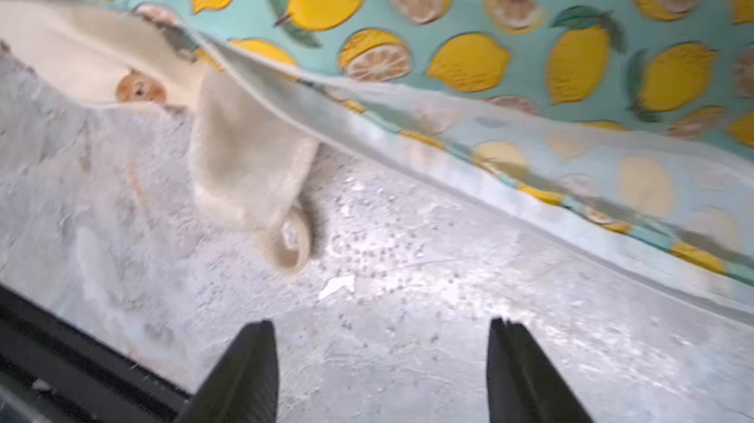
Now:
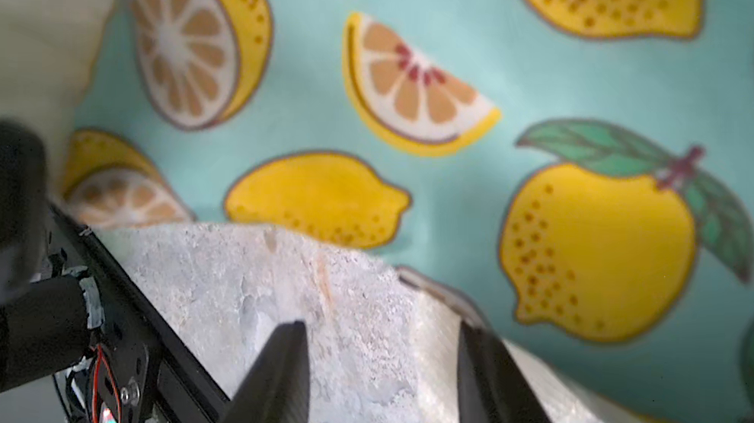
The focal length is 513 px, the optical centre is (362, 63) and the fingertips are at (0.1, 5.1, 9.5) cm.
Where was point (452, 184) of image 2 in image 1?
out of view
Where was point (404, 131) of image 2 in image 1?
out of view
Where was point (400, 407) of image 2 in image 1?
[200, 253]
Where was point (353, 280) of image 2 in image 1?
[158, 170]
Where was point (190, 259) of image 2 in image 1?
[6, 206]
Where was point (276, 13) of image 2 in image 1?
out of view
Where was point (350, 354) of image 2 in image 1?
[159, 230]
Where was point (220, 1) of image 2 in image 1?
out of view
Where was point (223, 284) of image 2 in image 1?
[42, 216]
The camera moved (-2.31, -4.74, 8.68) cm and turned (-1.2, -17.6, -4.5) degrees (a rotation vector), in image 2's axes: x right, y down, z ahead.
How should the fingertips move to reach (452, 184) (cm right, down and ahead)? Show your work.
Match in image 1: out of view, so can't triangulate
Depth ≈ 7.6 cm
Right of the camera = (x − centre x) × depth ÷ focal length = (452 − 362) × 7.6 ÷ 513 = 1.3 cm
Down from the camera = (y − centre y) × depth ÷ focal length = (184 − 63) × 7.6 ÷ 513 = 1.8 cm
Offset = (right, down, depth) − fingertips = (1.3, 1.8, 7.6) − (0.1, 5.1, 9.5) = (1.2, -3.3, -1.9) cm
Would the fingertips close on that exact spot? no
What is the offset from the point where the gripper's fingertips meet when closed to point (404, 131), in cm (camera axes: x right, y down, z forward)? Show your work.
Match in image 1: out of view, so can't triangulate
Depth ≈ 7.6 cm
Right of the camera = (x − centre x) × depth ÷ focal length = (404 − 362) × 7.6 ÷ 513 = 0.6 cm
Down from the camera = (y − centre y) × depth ÷ focal length = (131 − 63) × 7.6 ÷ 513 = 1.0 cm
Offset = (right, down, depth) − fingertips = (0.6, 1.0, 7.6) − (0.1, 5.1, 9.5) = (0.5, -4.1, -1.9) cm
Would the fingertips close on that exact spot? no
